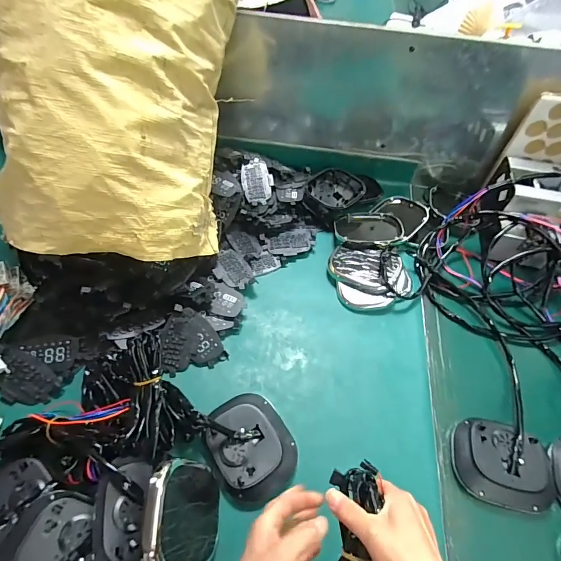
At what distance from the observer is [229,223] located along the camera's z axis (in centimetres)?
80.1

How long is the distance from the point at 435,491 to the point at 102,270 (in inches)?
24.01

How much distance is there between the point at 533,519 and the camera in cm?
51.9

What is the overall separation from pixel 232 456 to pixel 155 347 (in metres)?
0.19

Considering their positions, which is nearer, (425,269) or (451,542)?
(451,542)

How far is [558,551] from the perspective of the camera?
50.4cm

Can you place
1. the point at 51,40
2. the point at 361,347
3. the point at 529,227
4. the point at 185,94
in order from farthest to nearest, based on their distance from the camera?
1. the point at 529,227
2. the point at 361,347
3. the point at 185,94
4. the point at 51,40

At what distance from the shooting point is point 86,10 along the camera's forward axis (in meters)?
0.49

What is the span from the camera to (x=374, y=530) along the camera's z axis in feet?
1.08

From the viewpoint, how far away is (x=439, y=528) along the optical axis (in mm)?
512

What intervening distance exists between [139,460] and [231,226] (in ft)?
1.57

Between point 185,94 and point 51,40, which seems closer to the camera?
point 51,40

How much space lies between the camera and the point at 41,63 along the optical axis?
19.59 inches

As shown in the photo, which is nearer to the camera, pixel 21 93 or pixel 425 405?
pixel 21 93

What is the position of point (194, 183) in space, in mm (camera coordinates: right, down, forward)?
(-146, -164, 629)

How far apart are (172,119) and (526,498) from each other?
763mm

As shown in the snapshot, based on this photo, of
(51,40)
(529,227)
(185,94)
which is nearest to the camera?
(51,40)

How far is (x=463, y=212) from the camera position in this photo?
807 mm

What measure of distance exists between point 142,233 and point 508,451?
25.35 inches

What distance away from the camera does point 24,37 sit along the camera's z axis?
0.50m

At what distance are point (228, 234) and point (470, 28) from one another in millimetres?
818

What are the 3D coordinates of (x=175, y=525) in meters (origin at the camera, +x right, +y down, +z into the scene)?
(-0.117, 0.273, 0.414)

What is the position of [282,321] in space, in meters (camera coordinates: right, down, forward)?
(0.004, 0.077, 0.697)
